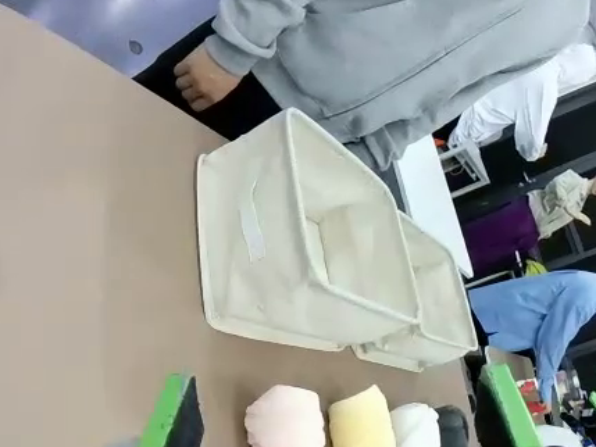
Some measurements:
<question>Depth reading at the surface at (x=459, y=18)? Tell me briefly.</question>
<answer>Roughly 0.667 m.</answer>
<question>The surface at (x=568, y=152) is further than the surface at (x=239, y=158) by how much? Tell me briefly.</question>
<answer>The surface at (x=568, y=152) sits 3.868 m further back.</answer>
<question>Is the surface at (x=461, y=197) farther from the camera than the surface at (x=353, y=264)?</question>
<answer>yes</answer>
